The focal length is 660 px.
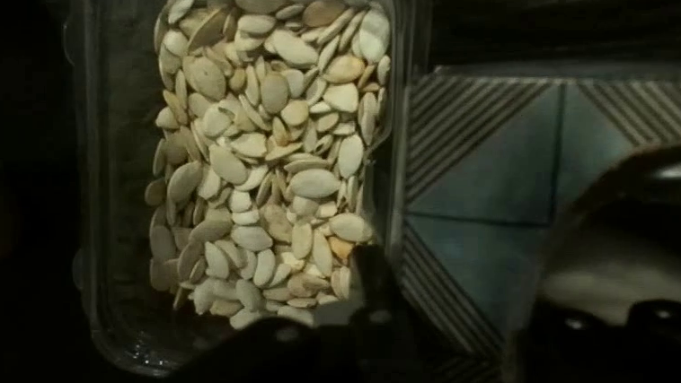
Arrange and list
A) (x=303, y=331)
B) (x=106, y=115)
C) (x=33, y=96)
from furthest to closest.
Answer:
(x=33, y=96)
(x=106, y=115)
(x=303, y=331)

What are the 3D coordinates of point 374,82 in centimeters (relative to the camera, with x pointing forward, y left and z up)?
(27.5, -1.3, 4.5)

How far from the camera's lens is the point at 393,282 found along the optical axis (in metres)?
0.148

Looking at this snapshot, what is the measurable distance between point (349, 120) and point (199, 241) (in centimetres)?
8.8

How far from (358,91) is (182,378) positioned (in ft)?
0.626

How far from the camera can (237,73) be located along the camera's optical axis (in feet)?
0.939

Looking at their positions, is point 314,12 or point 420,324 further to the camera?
point 314,12

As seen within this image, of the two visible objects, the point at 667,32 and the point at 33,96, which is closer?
the point at 667,32

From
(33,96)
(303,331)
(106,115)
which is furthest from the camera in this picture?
(33,96)

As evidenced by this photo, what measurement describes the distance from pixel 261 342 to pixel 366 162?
0.171 meters

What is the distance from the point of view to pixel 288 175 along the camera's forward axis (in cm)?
29.2

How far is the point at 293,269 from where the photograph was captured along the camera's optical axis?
0.297m

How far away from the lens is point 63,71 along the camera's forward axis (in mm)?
338

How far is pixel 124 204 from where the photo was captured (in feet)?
0.950

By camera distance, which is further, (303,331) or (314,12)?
(314,12)

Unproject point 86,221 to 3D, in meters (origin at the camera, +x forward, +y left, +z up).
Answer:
(0.280, 0.112, -0.013)

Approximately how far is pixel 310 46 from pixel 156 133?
0.259 ft

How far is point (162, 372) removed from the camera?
0.266 metres

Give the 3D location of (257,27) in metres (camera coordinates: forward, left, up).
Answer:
(0.281, 0.036, 0.070)

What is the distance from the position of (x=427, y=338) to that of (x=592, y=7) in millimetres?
206

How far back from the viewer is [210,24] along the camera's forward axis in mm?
284

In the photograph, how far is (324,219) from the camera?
29.2 centimetres
